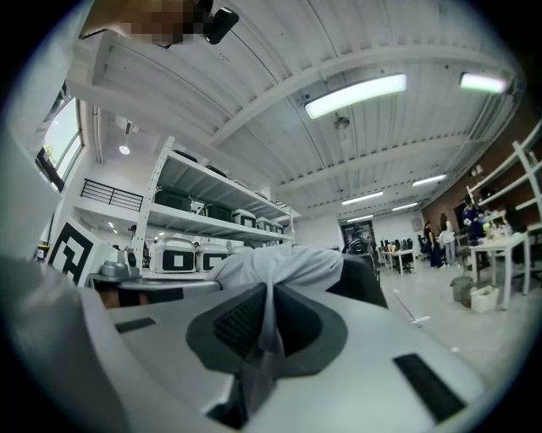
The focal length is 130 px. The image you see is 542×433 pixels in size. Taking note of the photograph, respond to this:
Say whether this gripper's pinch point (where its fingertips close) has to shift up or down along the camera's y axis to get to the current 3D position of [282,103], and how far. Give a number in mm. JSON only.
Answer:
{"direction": "up", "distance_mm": 1465}

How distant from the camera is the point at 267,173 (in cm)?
269.6

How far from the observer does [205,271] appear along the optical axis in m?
0.933

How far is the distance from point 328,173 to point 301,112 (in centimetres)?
140.6

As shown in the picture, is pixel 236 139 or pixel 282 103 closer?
pixel 282 103

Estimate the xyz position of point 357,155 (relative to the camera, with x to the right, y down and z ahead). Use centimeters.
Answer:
(167.8, -121.6, 207.6)

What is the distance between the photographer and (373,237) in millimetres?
4109

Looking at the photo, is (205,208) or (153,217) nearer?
(153,217)

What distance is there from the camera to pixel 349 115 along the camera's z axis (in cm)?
133.4

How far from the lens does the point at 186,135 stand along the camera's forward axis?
131.2 cm

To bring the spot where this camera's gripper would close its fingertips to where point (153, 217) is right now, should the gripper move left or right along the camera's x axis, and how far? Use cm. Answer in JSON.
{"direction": "left", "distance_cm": 85.2}

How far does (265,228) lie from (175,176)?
3.958ft

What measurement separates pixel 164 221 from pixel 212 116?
56.95 inches

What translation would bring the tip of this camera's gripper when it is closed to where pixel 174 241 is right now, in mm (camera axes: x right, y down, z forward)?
(-710, 126, 698)

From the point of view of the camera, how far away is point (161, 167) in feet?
2.134

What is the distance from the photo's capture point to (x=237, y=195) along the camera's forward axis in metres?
1.422

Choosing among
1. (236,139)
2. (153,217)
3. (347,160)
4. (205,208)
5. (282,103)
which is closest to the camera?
(153,217)

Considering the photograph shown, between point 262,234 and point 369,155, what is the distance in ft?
8.308

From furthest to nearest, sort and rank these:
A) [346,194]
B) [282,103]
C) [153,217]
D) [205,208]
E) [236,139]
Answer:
[346,194] → [236,139] → [282,103] → [205,208] → [153,217]

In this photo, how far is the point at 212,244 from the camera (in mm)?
1095

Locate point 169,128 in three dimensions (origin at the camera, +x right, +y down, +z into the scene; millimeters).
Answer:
(-1286, -1115, 1158)

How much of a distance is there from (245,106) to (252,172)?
1110mm

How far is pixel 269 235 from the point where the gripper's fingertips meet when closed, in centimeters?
156.6

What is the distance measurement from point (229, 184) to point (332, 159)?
2.099 m

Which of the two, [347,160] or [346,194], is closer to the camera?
[347,160]

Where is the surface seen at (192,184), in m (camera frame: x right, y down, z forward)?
(-0.776, -0.319, 1.116)

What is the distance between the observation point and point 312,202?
415.1 cm
